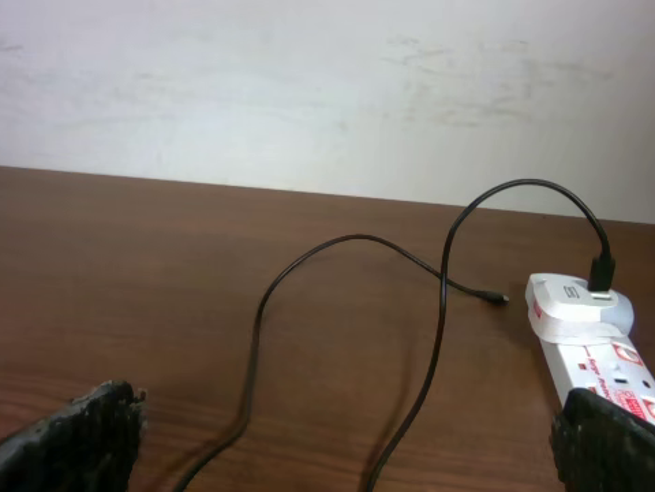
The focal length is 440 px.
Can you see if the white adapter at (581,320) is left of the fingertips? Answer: No.
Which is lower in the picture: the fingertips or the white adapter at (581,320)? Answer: The fingertips.
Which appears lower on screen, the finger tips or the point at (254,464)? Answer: The point at (254,464).
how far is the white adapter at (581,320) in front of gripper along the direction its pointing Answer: Roughly 20.6 cm.
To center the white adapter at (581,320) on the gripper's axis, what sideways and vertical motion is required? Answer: Right: 17.0 cm, down: 11.7 cm.
